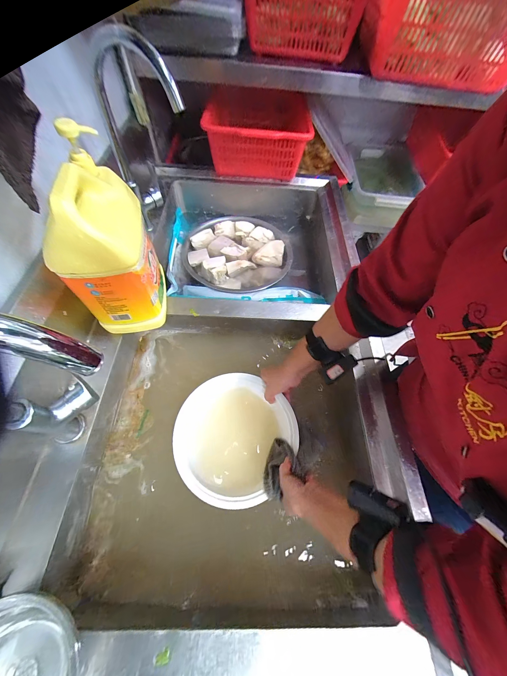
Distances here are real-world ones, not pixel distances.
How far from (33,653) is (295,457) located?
0.438 metres

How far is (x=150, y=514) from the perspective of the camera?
1.455ft

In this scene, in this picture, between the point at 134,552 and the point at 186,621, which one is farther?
the point at 134,552

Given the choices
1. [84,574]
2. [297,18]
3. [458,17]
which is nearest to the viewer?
[84,574]

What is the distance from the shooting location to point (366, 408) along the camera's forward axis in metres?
0.492

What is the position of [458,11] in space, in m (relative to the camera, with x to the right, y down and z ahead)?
(0.454, -0.725, 0.526)

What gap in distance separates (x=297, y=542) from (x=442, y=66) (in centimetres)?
114.3

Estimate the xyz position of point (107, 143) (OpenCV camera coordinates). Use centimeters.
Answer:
(-34.8, -46.2, 56.3)

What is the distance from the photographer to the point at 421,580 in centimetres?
25.4

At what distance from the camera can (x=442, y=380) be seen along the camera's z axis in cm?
26.0

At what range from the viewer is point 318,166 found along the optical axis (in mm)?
1117

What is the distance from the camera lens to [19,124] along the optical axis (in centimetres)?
31.8

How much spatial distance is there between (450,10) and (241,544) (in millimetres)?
1201

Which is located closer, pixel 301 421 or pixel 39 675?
pixel 39 675

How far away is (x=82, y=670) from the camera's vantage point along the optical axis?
293 mm

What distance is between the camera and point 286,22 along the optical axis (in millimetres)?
644

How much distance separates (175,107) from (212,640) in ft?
2.779

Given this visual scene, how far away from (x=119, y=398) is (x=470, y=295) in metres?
0.629

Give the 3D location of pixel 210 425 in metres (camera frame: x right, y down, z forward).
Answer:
(-0.095, 0.195, 0.527)

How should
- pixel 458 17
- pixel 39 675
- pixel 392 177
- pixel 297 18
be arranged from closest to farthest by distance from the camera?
1. pixel 39 675
2. pixel 458 17
3. pixel 297 18
4. pixel 392 177

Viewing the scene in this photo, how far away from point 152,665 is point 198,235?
994 mm

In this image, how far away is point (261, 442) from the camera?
0.544 meters
